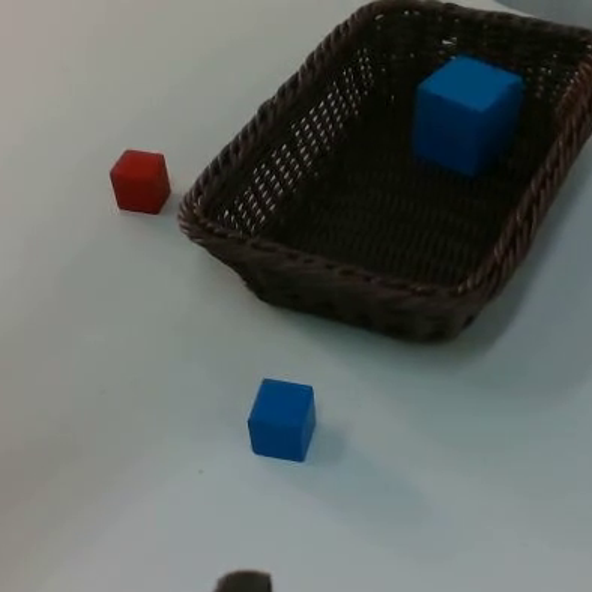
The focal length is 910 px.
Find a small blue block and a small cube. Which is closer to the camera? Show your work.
Small blue block: pixel (284, 409), depth ≈ 46.6 cm
Small cube: pixel (140, 176), depth ≈ 60.1 cm
Comparison: 46.6 < 60.1
Answer: small blue block
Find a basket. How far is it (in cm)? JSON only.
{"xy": [337, 226], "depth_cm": 58.4}
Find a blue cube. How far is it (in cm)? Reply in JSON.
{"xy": [468, 104], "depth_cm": 57.1}
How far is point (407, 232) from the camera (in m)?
0.577
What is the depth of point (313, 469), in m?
0.476
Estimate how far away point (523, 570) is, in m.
0.433
